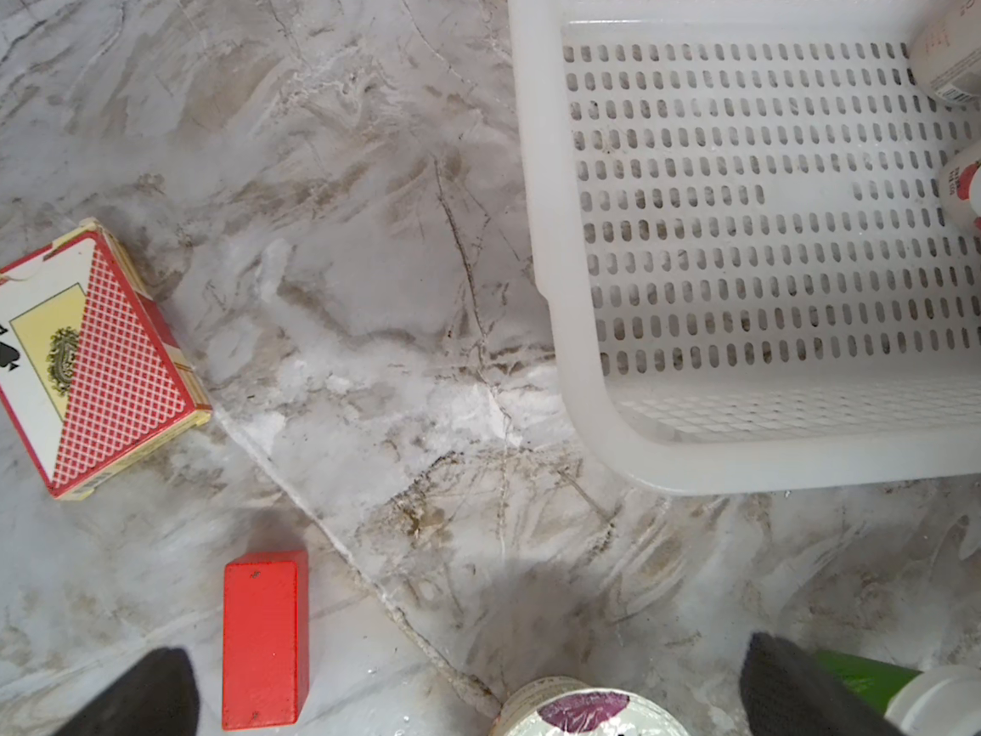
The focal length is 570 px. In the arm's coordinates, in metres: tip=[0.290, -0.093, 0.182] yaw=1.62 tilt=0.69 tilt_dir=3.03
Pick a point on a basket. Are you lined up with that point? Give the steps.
Basket: pixel (541, 211)
Where the gripper would land, going straight down: (425, 544)
Offset right in the picture ≈ 0.031 m
Offset up in the picture ≈ 0.106 m
Picture right, in the arm's axes = (cos(yaw), sin(yaw)) = (cos(1.62), sin(1.62)) = (-0.049, 0.999)
Picture up, in the arm's axes = (-sin(yaw), cos(yaw)) = (-0.999, -0.049)
Move = offset right × picture right + offset up × picture up = 0.031 × (-0.049, 0.999) + 0.106 × (-0.999, -0.049) = (-0.107, 0.026) m
Goal = tip + move = (0.290, -0.093) + (-0.107, 0.026) = (0.183, -0.067) m
Distance to move = √((-0.107)² + 0.026²) = 0.110 m
Lined up (within 0.02 m)? 0.110 ≥ 0.02, so no
